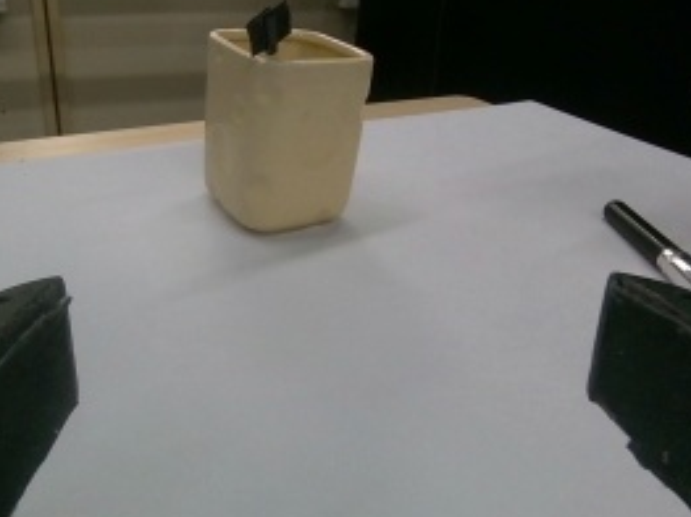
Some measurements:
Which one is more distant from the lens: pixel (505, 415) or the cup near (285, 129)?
cup near (285, 129)
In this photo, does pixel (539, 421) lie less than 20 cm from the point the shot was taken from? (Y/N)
N
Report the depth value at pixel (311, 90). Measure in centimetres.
31.4
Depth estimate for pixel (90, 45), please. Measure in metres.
1.371
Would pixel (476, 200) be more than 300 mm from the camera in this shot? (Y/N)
Y
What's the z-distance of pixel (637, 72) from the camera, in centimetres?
110.8
